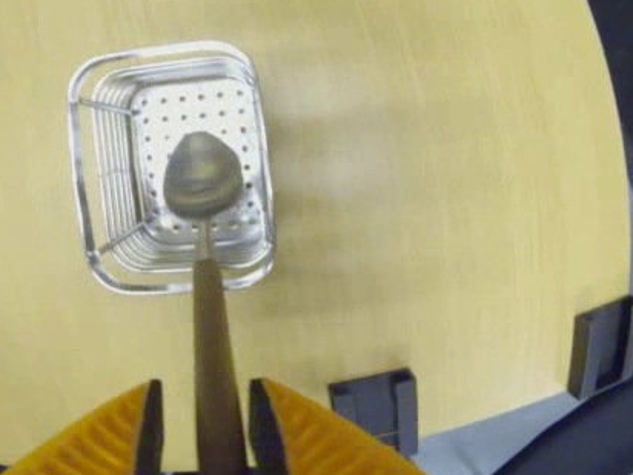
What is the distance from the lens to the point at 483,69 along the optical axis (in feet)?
0.925

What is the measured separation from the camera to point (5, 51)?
0.793 ft

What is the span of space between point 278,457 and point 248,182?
0.191 metres

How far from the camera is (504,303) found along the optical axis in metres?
0.312

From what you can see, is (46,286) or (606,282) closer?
(46,286)

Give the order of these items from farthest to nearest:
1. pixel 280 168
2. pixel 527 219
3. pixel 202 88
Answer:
pixel 527 219 > pixel 280 168 > pixel 202 88

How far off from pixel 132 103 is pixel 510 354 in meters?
0.307

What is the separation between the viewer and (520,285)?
0.311 meters

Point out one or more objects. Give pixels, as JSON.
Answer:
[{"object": "wire cutlery holder", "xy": [100, 140]}, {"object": "spoon", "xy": [205, 225]}]

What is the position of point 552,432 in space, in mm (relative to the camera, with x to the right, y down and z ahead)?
(456, 426, 774)

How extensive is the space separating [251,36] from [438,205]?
0.159 meters

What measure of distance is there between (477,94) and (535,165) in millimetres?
66

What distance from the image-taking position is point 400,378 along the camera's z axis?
0.298 metres

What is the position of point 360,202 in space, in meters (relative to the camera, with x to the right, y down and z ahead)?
(0.026, -0.023, 0.287)

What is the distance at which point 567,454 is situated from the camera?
74.1cm

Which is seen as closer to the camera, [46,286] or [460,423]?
[46,286]

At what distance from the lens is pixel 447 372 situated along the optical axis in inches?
12.43

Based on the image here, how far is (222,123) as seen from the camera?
26.0 cm
